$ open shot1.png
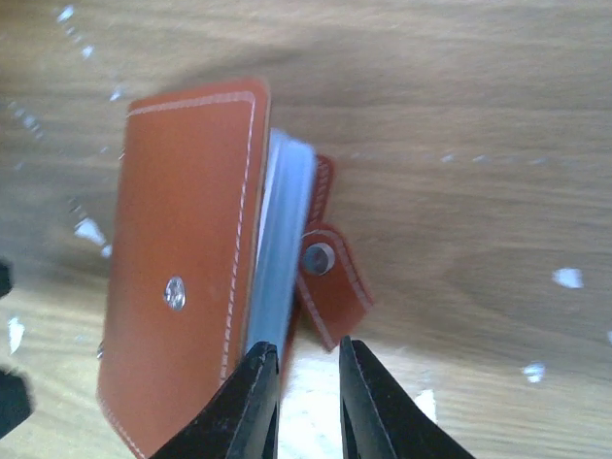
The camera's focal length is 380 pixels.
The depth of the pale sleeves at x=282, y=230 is 10.0 centimeters.
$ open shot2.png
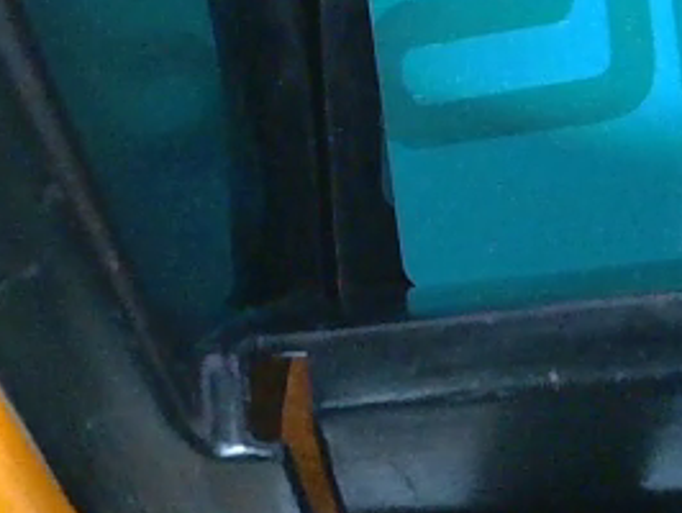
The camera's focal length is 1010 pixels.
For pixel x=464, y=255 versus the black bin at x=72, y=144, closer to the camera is the black bin at x=72, y=144.
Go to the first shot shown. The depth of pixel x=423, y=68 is 12.2 centimeters.
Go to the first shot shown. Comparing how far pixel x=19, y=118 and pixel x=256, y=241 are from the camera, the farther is pixel x=19, y=118.
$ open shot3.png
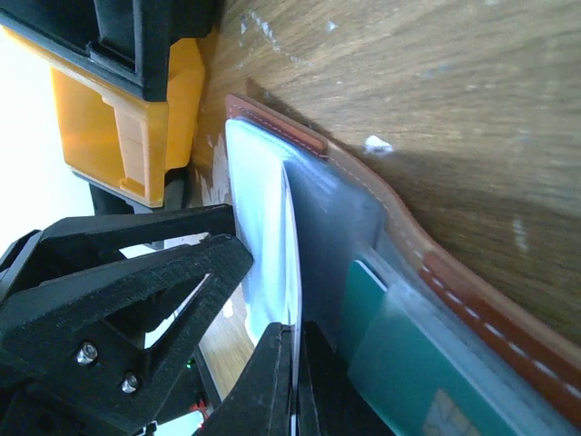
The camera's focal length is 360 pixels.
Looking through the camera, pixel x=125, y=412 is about 12.7 centimeters away.
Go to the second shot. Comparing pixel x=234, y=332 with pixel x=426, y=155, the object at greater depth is pixel x=426, y=155.
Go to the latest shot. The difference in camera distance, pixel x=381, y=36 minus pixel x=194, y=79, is -11.1 centimeters.
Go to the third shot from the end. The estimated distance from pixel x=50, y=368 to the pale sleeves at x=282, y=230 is 13.2 centimeters.
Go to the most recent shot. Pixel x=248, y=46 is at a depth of 12.3 centimeters.
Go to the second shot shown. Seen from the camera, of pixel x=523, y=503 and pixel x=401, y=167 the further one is pixel x=401, y=167.
